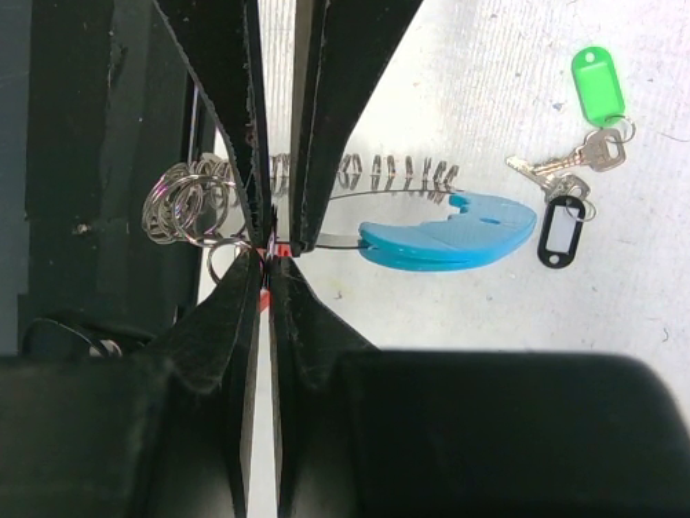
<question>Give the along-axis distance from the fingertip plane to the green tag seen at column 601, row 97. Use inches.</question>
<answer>6.9 in</answer>
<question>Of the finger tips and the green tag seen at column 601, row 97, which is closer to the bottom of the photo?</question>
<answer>the finger tips</answer>
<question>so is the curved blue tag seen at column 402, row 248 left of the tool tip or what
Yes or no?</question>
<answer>no</answer>
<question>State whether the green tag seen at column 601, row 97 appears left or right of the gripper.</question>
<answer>right</answer>
